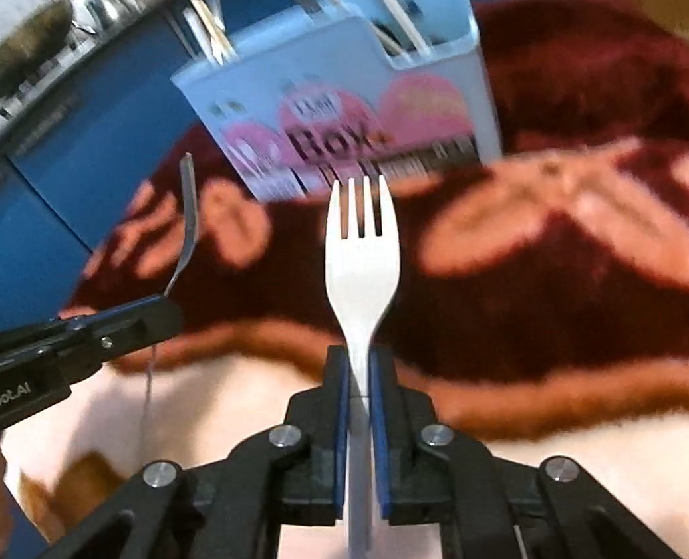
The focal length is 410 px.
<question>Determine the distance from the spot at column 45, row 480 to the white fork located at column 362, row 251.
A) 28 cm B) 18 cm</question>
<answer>A</answer>
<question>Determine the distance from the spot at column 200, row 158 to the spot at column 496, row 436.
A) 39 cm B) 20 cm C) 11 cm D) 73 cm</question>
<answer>A</answer>
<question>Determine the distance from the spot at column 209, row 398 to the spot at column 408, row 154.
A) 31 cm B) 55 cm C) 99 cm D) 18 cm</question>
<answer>D</answer>
